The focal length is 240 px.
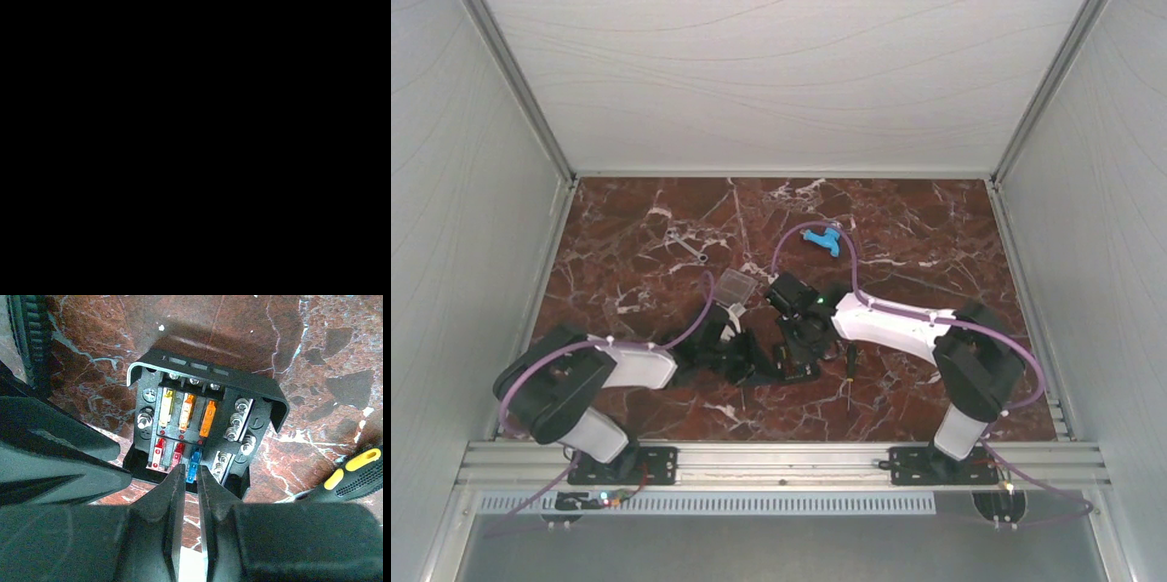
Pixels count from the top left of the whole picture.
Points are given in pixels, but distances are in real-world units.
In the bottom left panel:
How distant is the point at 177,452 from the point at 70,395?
0.093 metres

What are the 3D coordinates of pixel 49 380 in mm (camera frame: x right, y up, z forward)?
(-101, 42, 165)

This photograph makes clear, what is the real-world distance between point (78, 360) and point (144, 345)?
48mm

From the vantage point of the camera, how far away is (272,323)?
130 mm

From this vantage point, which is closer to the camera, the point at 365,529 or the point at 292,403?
the point at 365,529

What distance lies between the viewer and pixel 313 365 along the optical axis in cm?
13.9

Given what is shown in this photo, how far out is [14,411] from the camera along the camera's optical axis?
0.409ft

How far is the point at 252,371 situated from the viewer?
0.146 m

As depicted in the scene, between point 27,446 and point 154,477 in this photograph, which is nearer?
point 27,446

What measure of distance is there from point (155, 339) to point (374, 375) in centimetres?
13.2

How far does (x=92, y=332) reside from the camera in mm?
145

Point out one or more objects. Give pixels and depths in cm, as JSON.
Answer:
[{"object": "yellow fuse", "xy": [168, 409], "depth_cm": 13.7}, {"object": "blue fuse", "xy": [192, 468], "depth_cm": 15.6}, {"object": "marble table", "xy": [335, 367], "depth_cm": 13.8}, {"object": "yellow-and-black screwdriver handle", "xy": [353, 471], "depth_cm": 15.6}]

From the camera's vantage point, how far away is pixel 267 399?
0.430ft

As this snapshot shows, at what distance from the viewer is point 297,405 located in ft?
0.505

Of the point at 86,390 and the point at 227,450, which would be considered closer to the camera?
the point at 227,450

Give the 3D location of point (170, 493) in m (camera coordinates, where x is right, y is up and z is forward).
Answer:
(-0.009, -0.021, 0.094)

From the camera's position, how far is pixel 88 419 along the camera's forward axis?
18.4 centimetres
